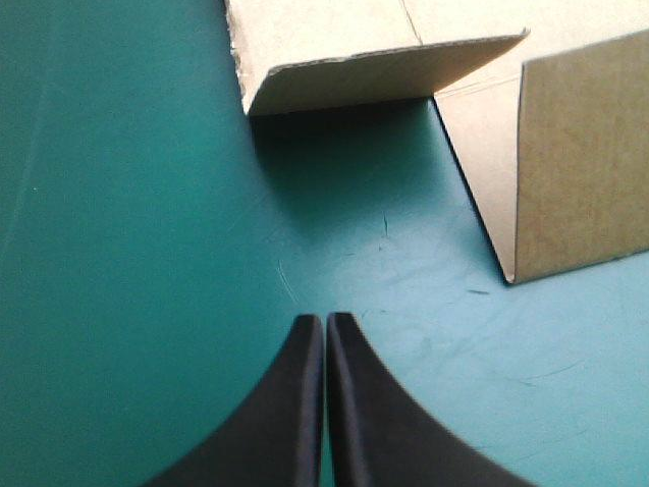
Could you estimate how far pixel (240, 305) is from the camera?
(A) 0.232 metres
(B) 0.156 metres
A

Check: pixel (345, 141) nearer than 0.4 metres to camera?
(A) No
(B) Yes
B

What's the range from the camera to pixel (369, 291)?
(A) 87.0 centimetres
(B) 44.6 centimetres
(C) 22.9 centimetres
C

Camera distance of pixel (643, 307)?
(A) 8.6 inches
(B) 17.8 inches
A

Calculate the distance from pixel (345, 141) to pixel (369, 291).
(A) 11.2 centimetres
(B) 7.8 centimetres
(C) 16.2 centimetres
B

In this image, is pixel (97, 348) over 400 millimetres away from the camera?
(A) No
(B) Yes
A

